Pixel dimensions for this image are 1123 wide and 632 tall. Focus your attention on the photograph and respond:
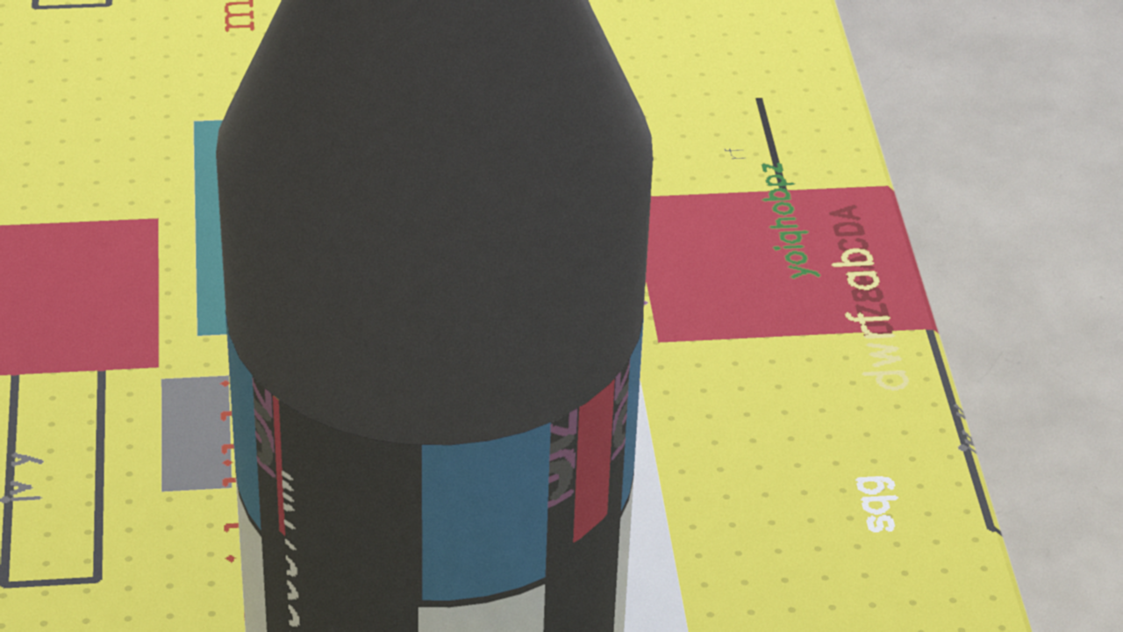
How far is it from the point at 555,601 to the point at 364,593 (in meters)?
0.036

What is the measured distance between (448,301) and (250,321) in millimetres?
43

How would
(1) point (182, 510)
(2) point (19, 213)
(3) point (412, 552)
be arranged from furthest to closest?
(2) point (19, 213)
(1) point (182, 510)
(3) point (412, 552)

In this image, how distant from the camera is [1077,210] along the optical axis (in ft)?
6.098

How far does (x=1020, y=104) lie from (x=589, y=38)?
4.930ft

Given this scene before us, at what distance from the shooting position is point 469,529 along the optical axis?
50.7cm

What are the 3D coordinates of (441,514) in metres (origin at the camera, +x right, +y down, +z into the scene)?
(-0.021, 0.035, 0.504)

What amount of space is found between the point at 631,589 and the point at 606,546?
0.142 metres

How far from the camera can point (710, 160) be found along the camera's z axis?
801 millimetres

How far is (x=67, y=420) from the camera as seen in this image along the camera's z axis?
2.341ft

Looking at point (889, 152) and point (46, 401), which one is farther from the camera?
point (889, 152)

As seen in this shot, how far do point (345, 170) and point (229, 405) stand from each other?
261mm

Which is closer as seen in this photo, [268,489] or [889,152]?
[268,489]

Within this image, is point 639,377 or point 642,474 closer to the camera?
point 639,377

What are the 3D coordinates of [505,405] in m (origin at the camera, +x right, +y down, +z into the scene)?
(-0.010, 0.015, 0.490)

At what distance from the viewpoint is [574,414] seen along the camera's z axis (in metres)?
0.501

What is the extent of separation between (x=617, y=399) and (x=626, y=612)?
0.546ft

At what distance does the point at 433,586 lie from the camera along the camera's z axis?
20.31 inches

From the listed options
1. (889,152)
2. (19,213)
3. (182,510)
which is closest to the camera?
(182,510)

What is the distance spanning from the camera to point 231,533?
68.5 cm

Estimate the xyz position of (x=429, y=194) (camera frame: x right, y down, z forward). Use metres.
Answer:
(-0.021, -0.020, 0.465)

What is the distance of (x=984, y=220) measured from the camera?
6.062ft

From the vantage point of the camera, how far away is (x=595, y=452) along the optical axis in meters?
0.513
